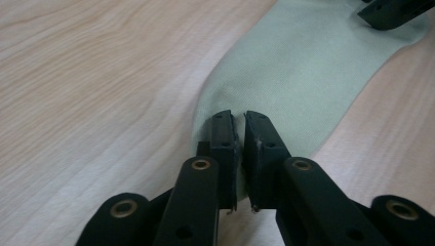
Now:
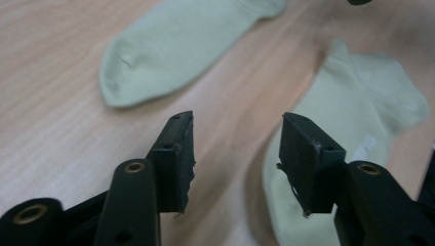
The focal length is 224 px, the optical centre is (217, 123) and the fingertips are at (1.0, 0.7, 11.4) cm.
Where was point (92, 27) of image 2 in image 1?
[155, 62]
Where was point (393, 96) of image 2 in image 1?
out of view
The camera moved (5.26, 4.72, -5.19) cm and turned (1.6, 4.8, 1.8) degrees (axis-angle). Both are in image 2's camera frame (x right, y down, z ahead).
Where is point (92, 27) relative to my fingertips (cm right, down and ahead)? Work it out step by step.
Match in image 1: (155, 62)
Lens distortion: small
Without the rotation = (155, 62) rotated by (-1.6, -4.8, -1.8) degrees = (133, 69)
Shift in y = 69 - 27 = 42 px
Pixels from centre = 69 - 123 = -54 px
Depth = (focal length · move down - pixels from centre · move ahead) / shift = (224 · 4.72 - (-54) · (-5.19)) / 42 = (1057.28 - 280.26) / 42 = 777.02 / 42 = 18.5 cm
Right of the camera ≈ -10.4 cm
Down from the camera ≈ -8.1 cm
Offset = (right, down, depth) - fingertips = (-10.4, -8.1, 18.5) - (1.0, 0.7, 11.4) = (-11.4, -8.8, 7.1) cm
Between the fingers? no
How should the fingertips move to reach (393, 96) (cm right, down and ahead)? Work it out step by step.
Match in image 1: out of view, so can't triangulate
Estimated depth ≈ 18.3 cm
Right of the camera ≈ 14.6 cm
Down from the camera ≈ -2.2 cm
Offset = (right, down, depth) - fingertips = (14.6, -2.2, 18.3) - (1.0, 0.7, 11.4) = (13.6, -2.9, 6.9) cm
Between the fingers? no
